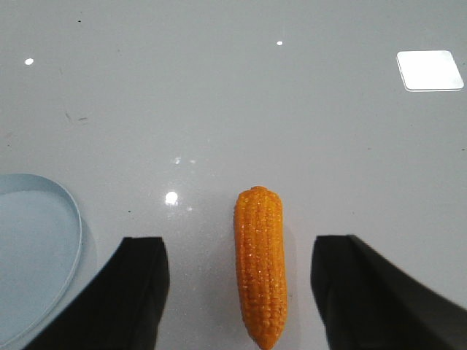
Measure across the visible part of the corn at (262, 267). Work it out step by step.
Actual size ≈ 4.2 cm
Opposite edges: (236, 269), (285, 266)
Size in the image = √((285 - 236)² + (269 - 266)²) = 49 px
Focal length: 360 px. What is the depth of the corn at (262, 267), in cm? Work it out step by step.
Distance = focal length × actual size / size in the image = 360 × 4.2 / 49 = 30.9 cm
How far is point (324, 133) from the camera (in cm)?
42.5
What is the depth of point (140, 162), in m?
0.42
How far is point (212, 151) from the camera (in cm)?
42.2
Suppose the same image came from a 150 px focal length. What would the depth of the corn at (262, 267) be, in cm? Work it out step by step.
Distance = focal length × actual size / size in the image = 150 × 4.2 / 49 = 12.9 cm
